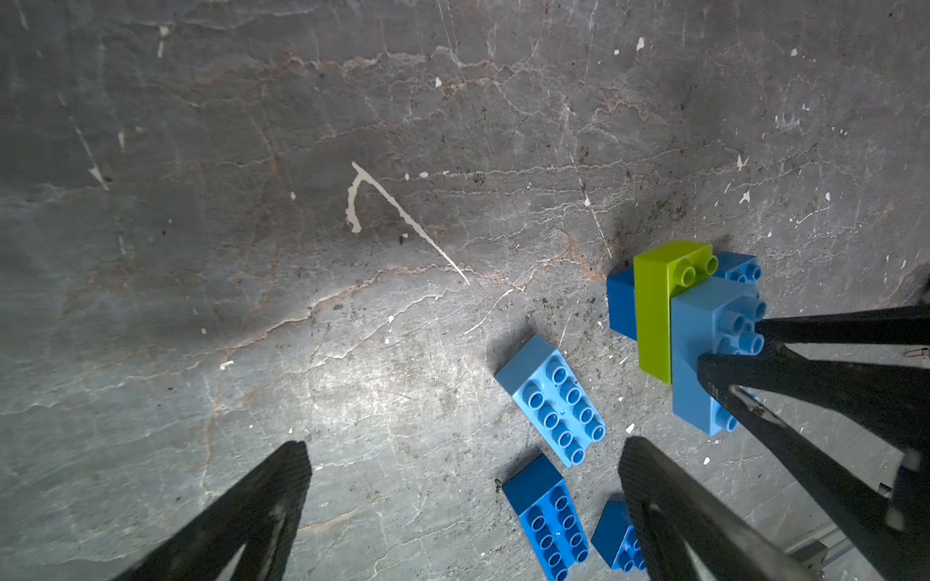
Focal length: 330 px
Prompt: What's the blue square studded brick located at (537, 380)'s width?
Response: Somewhere near 0.03 metres.

